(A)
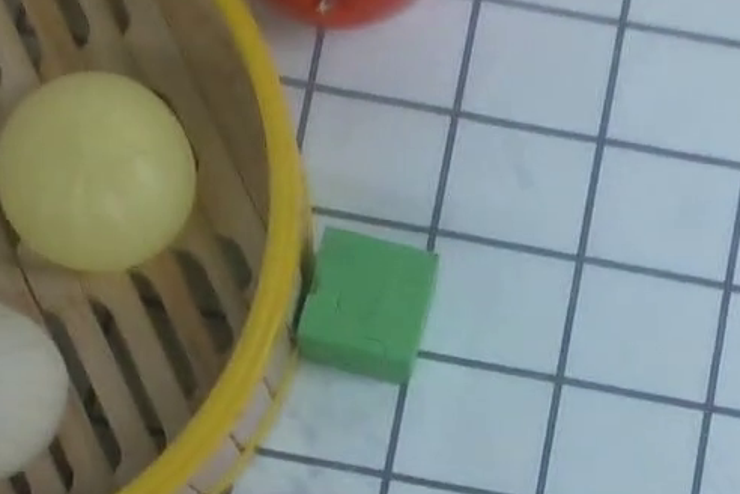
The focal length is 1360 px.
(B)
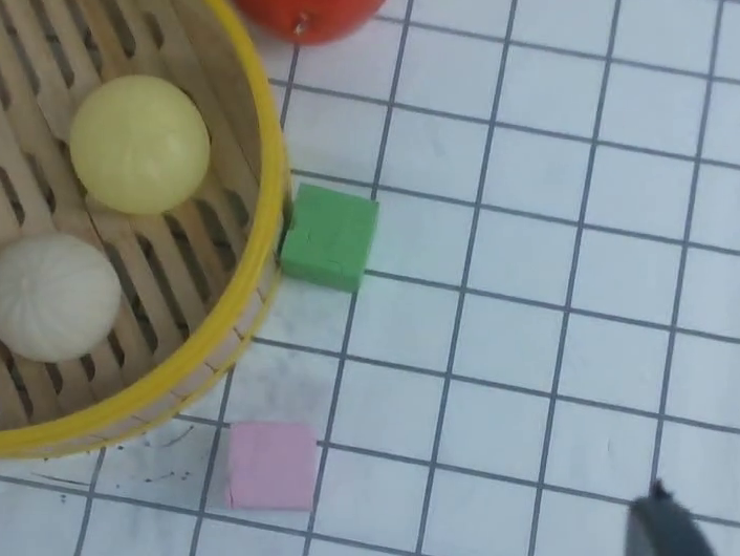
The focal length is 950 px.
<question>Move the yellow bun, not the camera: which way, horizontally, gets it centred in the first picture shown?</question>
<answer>Right</answer>
